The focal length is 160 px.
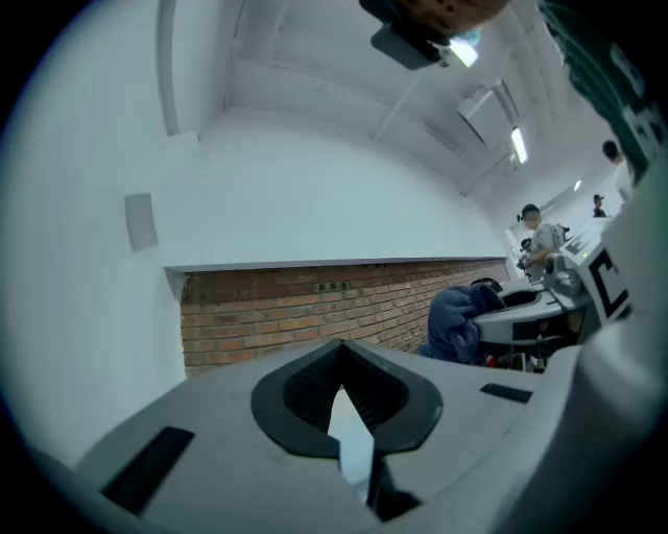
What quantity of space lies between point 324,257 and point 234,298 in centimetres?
49.7

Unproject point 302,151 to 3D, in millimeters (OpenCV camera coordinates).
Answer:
(-270, -906, 1078)

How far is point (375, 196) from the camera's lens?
1.155 metres

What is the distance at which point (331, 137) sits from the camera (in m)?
1.353

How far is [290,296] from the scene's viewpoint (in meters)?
0.799

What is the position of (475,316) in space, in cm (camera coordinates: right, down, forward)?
(14.1, 5.2, 12.5)

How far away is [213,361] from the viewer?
54.1 centimetres

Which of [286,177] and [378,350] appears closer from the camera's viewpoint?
[378,350]

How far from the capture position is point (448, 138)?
68.78 inches

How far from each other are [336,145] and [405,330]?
66.91 inches

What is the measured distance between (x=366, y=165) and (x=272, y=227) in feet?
3.741

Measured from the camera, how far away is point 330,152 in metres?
1.204

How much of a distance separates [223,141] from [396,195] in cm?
147.5

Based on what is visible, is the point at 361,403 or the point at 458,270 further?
the point at 458,270

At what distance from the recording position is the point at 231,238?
25.40 inches

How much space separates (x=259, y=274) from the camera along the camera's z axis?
78.1cm

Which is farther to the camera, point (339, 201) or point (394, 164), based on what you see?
point (394, 164)
